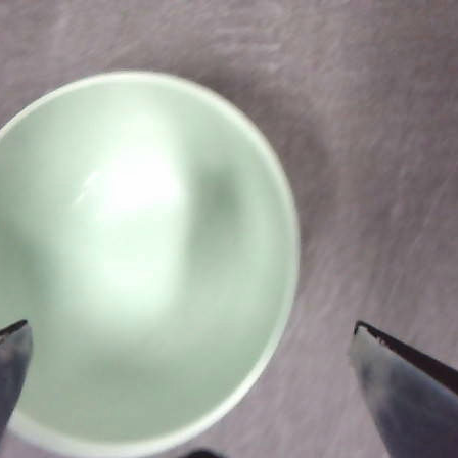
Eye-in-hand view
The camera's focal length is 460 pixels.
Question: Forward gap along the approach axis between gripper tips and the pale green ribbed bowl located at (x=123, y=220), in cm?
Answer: 10.2 centimeters

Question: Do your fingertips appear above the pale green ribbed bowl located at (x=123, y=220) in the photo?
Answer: no

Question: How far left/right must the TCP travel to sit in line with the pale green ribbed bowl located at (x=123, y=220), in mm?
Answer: left by 35 millimeters

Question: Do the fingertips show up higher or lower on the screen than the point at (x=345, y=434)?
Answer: higher

